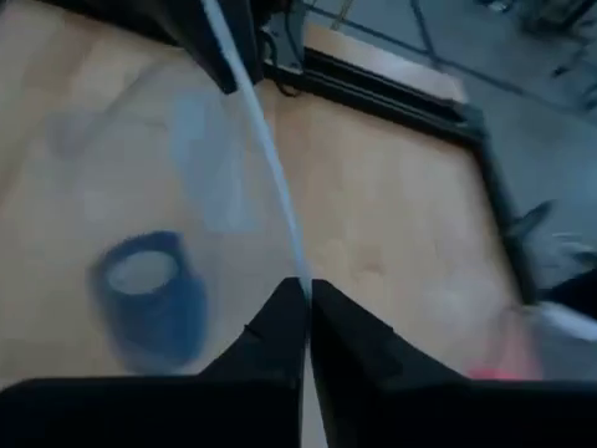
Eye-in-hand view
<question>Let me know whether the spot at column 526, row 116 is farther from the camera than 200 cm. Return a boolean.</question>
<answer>true</answer>
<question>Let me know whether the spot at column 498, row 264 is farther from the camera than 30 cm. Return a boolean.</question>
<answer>true</answer>
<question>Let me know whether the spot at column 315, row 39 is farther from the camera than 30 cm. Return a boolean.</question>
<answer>true</answer>
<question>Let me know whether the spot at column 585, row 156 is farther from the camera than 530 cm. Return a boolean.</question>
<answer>false</answer>
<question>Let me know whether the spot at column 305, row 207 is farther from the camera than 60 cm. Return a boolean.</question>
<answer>false</answer>
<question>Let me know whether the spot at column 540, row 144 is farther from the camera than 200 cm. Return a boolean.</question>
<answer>true</answer>
